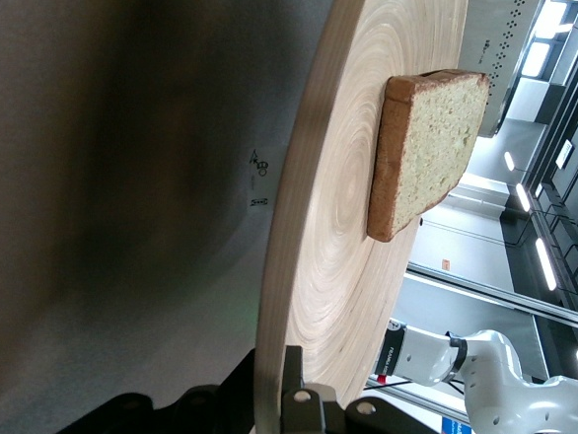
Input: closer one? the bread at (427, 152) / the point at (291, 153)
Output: the point at (291, 153)
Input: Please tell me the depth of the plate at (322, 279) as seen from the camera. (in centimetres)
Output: around 17.3 cm
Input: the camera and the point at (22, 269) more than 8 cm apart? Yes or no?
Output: yes
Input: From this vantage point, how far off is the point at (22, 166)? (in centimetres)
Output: around 10.1 cm
